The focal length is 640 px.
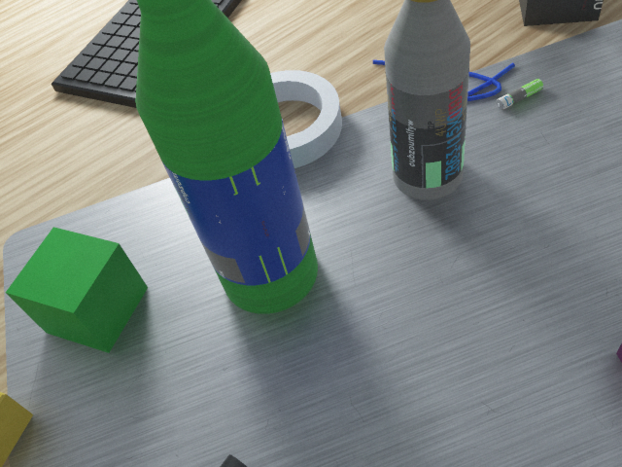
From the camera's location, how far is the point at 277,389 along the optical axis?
436 mm

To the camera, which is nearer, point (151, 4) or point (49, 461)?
point (151, 4)

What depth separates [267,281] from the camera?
1.445ft

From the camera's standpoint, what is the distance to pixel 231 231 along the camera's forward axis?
15.47 inches

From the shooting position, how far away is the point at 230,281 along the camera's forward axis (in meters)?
0.448

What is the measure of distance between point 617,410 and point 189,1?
1.127 feet

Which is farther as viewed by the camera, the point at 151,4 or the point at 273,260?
the point at 273,260

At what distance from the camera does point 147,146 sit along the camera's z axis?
1.988 ft

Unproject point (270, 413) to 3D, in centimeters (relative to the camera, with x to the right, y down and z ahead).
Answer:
(-2.7, 12.1, 42.6)

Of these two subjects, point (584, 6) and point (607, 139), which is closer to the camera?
point (607, 139)

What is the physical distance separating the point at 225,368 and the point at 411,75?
23.9 cm

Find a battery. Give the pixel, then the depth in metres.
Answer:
(519, 93), 0.559 metres

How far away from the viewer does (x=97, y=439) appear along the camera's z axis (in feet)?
1.424

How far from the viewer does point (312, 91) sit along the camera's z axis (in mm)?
590

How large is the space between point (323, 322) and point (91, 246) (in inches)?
6.94

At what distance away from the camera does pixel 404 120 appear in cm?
45.5

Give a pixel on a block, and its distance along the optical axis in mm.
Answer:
(79, 288), 438 mm

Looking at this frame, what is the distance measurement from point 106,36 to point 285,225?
1.360 ft

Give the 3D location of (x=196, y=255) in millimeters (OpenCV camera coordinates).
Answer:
(-93, 18, 517)
